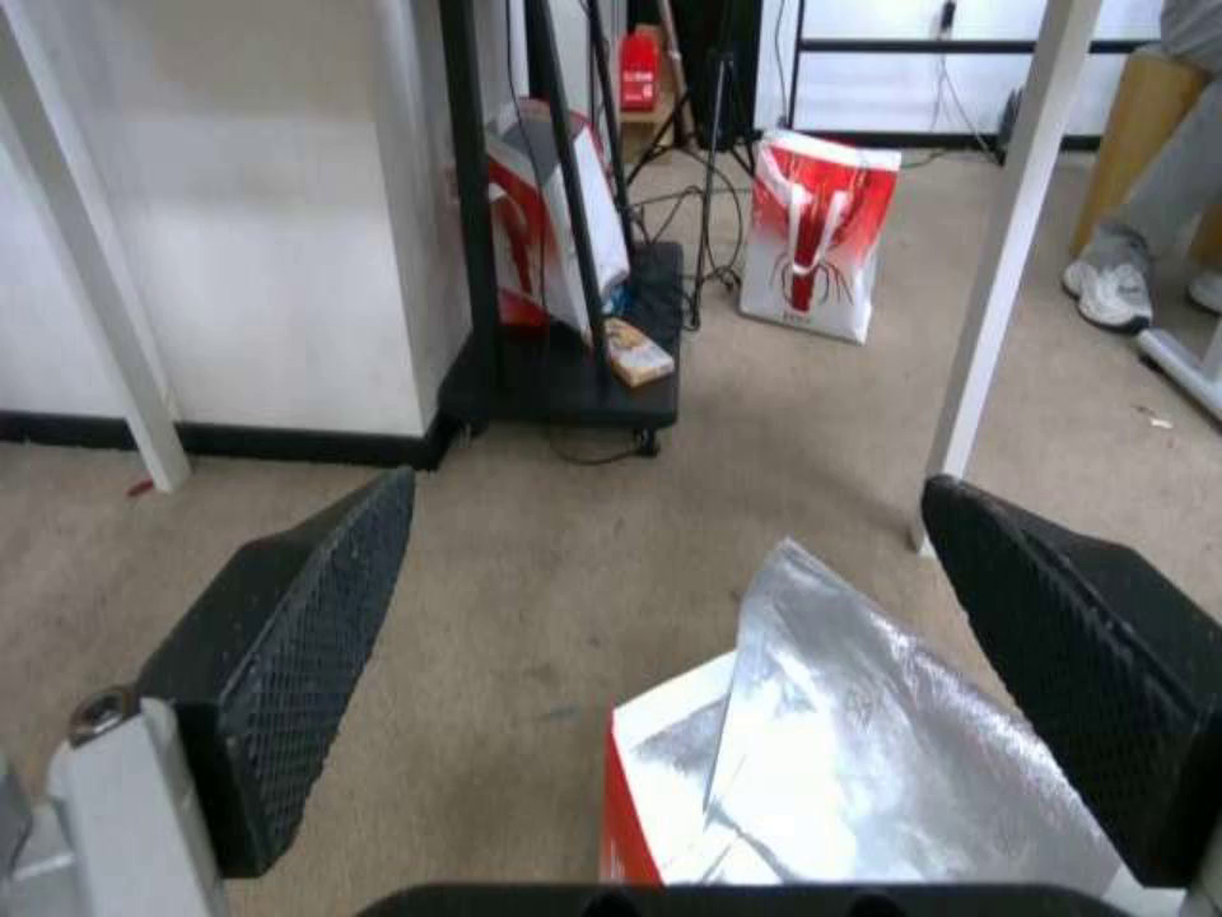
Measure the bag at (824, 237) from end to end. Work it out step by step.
True size ≈ 26.0 cm
Edges: (751, 223), (876, 247)
Size in pixels = √((876 - 751)² + (247 - 223)²) = 127 px
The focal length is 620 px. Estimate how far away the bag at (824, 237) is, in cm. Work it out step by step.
Distance = focal length · true size / size in pixels = 620 · 26.0 / 127 = 126.9 cm
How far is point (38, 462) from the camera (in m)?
1.07
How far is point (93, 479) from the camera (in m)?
1.04
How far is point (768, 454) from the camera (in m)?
1.07
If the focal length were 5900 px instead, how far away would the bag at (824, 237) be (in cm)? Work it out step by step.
Distance = focal length · true size / size in pixels = 5900 · 26.0 / 127 = 1207.9 cm
